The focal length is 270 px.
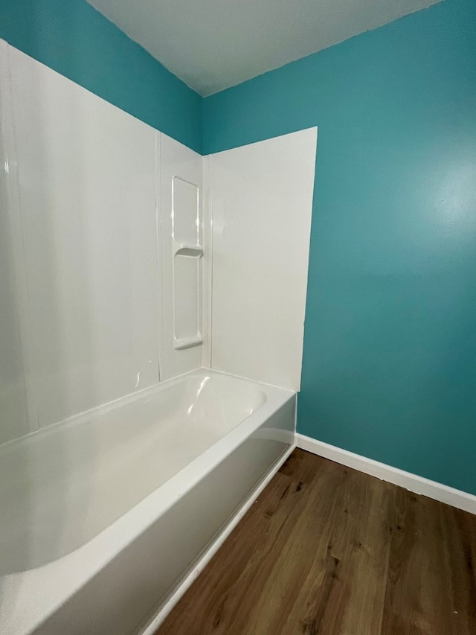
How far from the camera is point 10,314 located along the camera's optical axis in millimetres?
1094

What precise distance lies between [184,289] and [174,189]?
647 mm

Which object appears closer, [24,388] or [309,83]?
[24,388]

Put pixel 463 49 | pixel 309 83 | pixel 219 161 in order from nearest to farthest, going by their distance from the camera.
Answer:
pixel 463 49
pixel 309 83
pixel 219 161

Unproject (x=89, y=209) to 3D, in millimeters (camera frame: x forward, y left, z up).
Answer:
(1307, 719, 523)

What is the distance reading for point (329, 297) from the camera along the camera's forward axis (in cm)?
159

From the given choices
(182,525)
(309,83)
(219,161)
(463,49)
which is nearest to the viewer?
(182,525)

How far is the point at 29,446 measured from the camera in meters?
1.14

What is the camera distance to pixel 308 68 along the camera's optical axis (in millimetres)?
1505

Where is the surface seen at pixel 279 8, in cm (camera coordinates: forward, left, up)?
(124, -19, 142)

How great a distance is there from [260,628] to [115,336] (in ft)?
4.36

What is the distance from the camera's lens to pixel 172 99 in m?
1.68

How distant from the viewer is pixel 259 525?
48.3 inches

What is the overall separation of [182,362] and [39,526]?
1.09 metres

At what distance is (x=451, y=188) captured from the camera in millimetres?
1225

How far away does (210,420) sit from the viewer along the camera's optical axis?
185 cm

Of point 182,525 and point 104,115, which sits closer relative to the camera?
point 182,525

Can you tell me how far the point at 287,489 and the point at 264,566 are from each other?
429mm

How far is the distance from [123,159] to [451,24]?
5.30 ft

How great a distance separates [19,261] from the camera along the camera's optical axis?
110 cm

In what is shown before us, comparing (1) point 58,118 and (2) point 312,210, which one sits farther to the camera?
(2) point 312,210

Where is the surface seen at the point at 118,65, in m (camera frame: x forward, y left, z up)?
(1.38, 0.61, 1.29)

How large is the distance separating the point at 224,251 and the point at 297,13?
1215 millimetres
